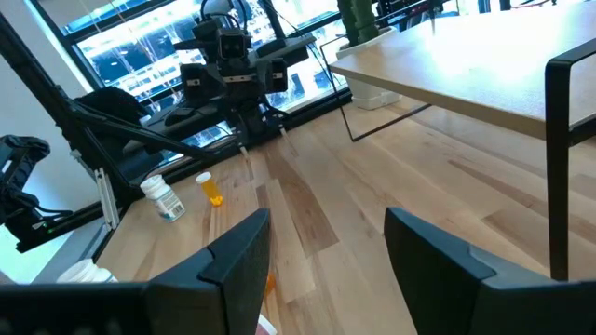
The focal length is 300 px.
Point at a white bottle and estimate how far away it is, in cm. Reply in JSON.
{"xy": [158, 191], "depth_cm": 53.3}
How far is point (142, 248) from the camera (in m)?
0.514
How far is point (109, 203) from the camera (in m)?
0.662
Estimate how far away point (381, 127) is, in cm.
55.7
